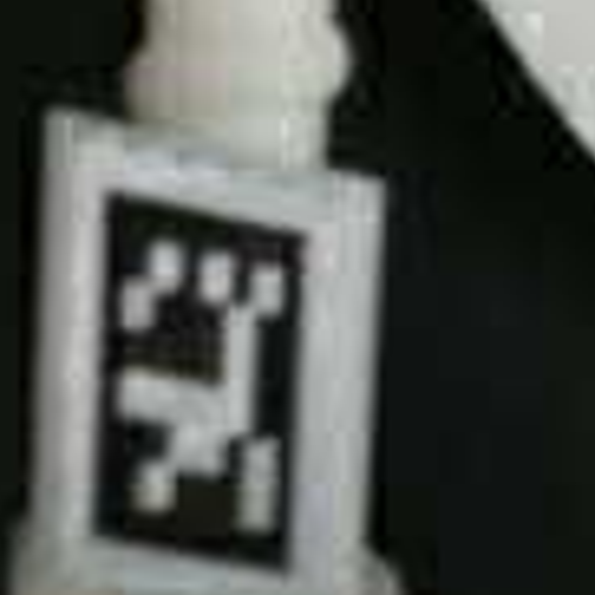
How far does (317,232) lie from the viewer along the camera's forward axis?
0.338 feet

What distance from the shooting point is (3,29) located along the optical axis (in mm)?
136

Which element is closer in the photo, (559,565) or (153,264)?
(153,264)

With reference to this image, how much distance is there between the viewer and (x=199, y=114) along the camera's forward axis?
0.355 ft

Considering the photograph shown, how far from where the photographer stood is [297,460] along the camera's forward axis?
104mm

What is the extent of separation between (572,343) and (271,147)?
4.8 cm

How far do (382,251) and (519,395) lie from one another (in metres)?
0.021

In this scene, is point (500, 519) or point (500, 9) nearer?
point (500, 9)

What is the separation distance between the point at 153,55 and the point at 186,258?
1.5 cm

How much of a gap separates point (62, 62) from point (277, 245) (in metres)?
0.044

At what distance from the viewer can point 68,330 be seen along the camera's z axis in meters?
0.105

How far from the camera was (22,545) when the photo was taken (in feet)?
0.361

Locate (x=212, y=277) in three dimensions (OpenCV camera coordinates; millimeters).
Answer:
(-8, -1, 104)

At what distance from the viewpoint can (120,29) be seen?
0.134 metres

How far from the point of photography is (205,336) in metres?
0.104

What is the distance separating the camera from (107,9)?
13.4 cm

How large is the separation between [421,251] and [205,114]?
0.122 feet

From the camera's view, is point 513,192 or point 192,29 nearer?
point 192,29

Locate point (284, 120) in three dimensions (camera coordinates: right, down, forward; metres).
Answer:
(-0.001, -0.010, 0.109)

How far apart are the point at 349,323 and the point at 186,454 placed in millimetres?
18

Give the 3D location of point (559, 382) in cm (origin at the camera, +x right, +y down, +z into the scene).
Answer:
(3.5, 0.6, 13.5)
